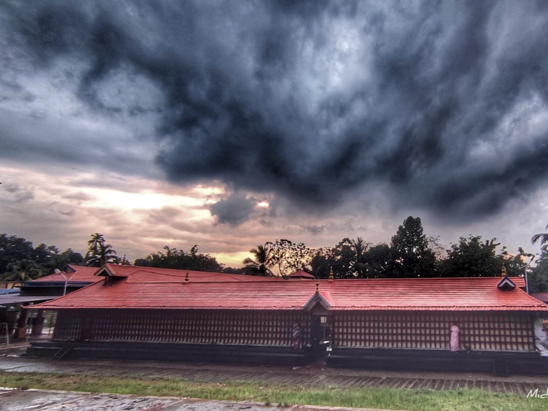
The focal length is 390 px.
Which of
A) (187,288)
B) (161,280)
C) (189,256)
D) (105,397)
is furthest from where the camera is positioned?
(189,256)

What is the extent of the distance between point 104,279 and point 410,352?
1981 cm

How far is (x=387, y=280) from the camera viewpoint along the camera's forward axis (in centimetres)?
2109

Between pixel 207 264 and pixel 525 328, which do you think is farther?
pixel 207 264

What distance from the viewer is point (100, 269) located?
88.3ft

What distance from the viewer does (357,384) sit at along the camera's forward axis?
14.9 meters

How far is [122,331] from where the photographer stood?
23.2 meters

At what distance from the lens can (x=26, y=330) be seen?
116 feet

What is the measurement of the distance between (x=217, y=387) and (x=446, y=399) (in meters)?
7.90

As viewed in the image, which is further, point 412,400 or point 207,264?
point 207,264

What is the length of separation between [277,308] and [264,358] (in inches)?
100

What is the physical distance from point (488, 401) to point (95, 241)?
63.4 metres

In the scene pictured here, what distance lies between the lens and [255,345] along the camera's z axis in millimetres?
20122

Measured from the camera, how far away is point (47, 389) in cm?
1465

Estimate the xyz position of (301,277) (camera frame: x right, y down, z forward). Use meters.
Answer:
(2.85, 7.30, 39.70)

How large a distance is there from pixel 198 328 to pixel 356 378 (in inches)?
375

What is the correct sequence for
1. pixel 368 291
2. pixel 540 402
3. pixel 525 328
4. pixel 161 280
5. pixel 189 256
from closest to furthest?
pixel 540 402 < pixel 525 328 < pixel 368 291 < pixel 161 280 < pixel 189 256

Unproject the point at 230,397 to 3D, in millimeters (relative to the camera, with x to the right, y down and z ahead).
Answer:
(-1383, 6182, 12741)

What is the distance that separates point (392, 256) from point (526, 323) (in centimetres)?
3666

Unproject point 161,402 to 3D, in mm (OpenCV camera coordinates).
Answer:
(-3444, 6058, 12318)

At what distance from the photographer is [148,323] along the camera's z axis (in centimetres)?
2289

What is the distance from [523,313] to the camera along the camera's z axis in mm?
16230

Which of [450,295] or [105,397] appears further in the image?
[450,295]
